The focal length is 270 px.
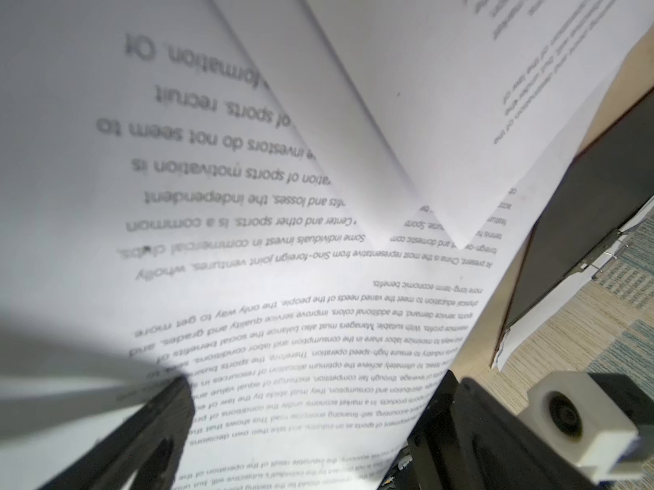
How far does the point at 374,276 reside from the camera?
0.11 m

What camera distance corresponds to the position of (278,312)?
0.09 metres

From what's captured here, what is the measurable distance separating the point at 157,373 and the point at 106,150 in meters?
0.06

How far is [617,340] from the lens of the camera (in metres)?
0.61

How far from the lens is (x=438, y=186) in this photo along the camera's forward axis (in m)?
0.10

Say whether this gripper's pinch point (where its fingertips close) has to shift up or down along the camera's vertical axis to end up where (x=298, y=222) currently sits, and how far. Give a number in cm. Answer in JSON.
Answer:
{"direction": "up", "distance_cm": 5.4}

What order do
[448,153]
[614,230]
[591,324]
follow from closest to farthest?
[448,153] → [614,230] → [591,324]

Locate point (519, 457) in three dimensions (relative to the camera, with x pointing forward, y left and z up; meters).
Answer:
(0.070, -0.048, -0.049)

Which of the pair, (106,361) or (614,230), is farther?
(614,230)

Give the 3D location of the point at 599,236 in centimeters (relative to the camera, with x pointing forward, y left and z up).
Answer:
(34.0, -33.5, 1.0)

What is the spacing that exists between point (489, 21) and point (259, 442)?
16.1 cm

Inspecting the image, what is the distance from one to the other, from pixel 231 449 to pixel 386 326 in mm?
81

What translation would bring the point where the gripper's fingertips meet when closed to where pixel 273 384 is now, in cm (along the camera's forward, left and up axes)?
(1.3, 1.9, -0.3)

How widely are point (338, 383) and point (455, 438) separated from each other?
0.14 m

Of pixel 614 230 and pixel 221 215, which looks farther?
pixel 614 230

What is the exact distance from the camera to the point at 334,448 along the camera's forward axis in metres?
0.15

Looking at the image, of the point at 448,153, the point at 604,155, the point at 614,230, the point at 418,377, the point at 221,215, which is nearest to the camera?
the point at 221,215

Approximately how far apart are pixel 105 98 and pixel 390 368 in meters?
0.14

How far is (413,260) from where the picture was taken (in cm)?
11.3

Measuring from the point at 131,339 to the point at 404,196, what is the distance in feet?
0.28

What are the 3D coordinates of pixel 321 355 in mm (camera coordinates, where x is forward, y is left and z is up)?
(114, 3, -42)

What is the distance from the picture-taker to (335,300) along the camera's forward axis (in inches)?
4.01

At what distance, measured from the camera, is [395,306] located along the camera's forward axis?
0.12 metres

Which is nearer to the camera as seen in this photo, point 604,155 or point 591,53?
point 591,53

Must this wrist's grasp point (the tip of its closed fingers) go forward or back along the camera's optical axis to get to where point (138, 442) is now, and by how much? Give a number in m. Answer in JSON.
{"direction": "back", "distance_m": 0.025}

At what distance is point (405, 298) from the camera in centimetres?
12.2

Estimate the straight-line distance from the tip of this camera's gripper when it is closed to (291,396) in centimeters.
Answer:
2.8
